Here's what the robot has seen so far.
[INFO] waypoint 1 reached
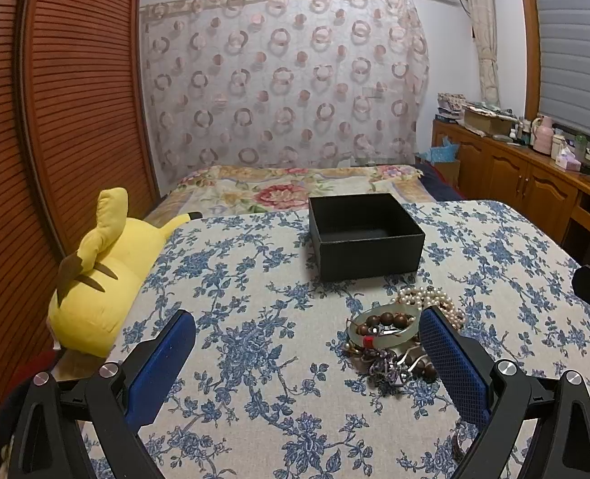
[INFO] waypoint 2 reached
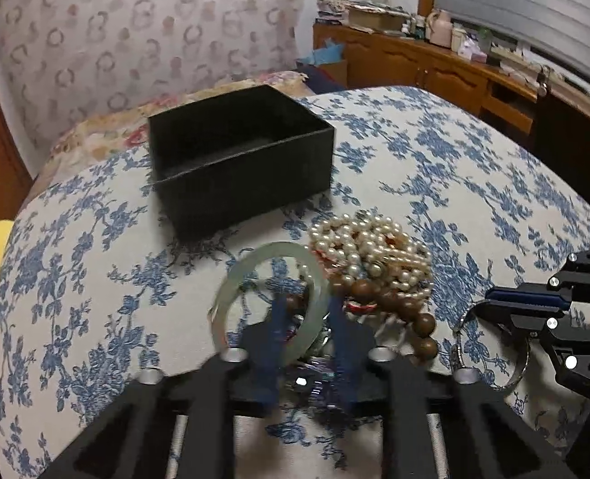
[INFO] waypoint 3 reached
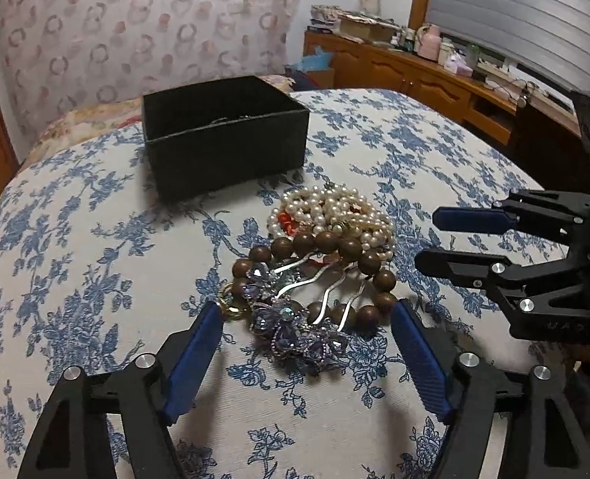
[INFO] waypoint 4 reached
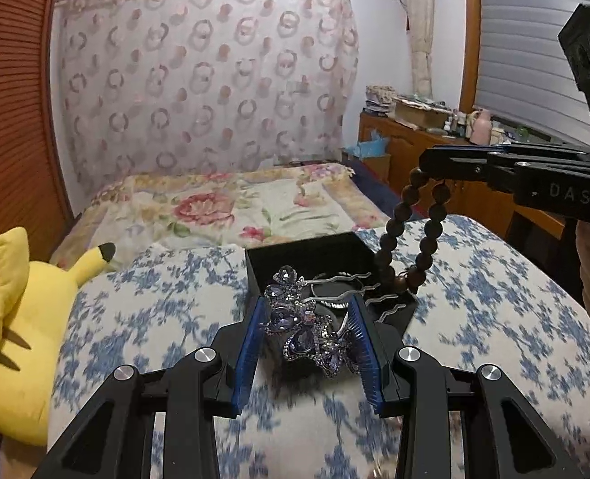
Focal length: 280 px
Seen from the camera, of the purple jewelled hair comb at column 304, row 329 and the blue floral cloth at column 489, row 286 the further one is the blue floral cloth.
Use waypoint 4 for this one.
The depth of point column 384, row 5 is 162.9 cm.
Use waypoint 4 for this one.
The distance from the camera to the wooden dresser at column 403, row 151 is 175.7 cm.
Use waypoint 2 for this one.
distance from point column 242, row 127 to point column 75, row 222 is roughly 20.0 cm
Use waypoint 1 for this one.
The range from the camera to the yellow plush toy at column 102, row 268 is 50.9 cm.
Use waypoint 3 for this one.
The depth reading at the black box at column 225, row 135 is 18.2 cm.
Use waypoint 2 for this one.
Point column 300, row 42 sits 183.3 cm from the camera.
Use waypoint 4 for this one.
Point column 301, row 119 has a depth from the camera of 202.2 cm.
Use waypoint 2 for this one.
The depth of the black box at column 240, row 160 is 16.5 cm.
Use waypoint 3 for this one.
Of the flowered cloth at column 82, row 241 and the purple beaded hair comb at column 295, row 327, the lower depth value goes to the purple beaded hair comb.
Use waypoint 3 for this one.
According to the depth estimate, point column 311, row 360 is 12.1 cm from the camera.
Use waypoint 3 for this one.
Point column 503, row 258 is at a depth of 11.2 cm.
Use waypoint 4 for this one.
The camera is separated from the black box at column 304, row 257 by 30.8 cm.
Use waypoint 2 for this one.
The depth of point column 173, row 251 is 18.8 cm.
